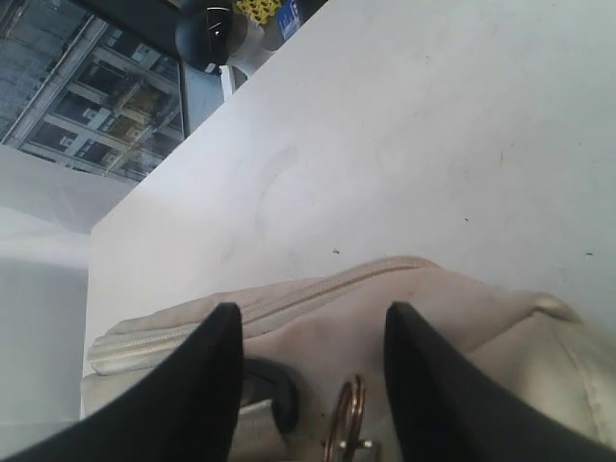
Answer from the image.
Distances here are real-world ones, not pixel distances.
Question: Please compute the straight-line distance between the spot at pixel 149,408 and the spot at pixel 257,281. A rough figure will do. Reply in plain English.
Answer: My estimate is 15 inches.

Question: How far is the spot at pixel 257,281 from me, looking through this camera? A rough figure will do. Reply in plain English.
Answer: Depth: 18 inches.

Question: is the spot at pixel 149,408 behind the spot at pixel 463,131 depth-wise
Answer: No.

